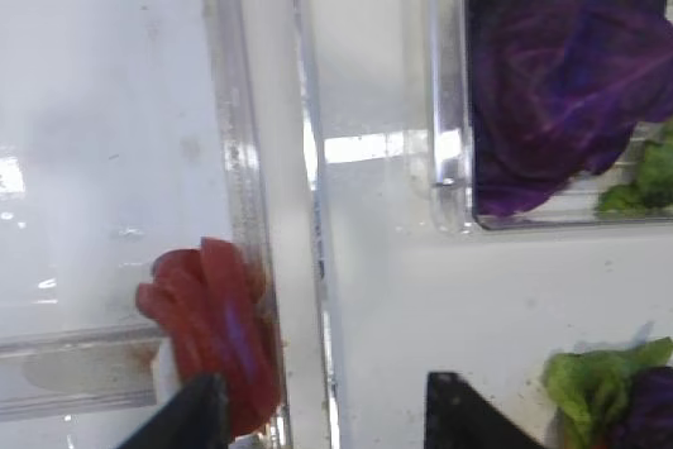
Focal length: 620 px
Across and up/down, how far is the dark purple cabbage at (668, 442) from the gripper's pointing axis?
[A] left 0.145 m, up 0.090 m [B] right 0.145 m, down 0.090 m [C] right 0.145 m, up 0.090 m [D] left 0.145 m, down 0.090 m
B
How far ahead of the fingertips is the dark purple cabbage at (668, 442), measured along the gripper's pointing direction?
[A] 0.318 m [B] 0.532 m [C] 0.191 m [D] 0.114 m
D
